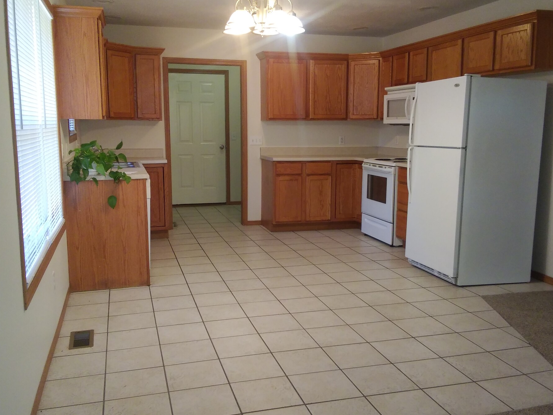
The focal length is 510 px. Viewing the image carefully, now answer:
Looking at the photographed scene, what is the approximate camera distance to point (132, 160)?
19.6ft

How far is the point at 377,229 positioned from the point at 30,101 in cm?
396

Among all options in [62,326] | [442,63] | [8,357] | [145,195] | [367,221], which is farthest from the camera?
[367,221]

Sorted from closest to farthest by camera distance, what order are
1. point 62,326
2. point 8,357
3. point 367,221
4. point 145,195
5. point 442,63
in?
point 8,357
point 62,326
point 145,195
point 442,63
point 367,221

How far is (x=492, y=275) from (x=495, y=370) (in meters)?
1.60

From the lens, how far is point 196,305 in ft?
11.8

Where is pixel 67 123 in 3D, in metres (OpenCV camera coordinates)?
(-1.74, -0.70, 4.29)

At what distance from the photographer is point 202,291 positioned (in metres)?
3.92

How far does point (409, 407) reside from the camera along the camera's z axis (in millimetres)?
2302

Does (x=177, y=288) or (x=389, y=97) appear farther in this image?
(x=389, y=97)

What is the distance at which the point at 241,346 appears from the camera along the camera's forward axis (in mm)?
2941

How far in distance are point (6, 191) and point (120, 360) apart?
123cm

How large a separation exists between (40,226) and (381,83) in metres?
4.59

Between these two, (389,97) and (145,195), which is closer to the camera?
(145,195)

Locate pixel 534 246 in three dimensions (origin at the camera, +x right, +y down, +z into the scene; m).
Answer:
(2.19, 0.33, 4.35)

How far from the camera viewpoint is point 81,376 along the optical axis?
2559mm

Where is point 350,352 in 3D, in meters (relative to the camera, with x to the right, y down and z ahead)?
(0.42, 0.81, 2.87)

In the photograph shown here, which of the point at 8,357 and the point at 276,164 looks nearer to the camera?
the point at 8,357

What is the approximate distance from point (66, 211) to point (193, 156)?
4.25 m

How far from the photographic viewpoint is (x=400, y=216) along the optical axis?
17.3ft

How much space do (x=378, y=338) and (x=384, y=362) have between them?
325 millimetres

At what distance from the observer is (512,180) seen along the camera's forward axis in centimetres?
405

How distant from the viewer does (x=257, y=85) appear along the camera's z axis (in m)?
6.42
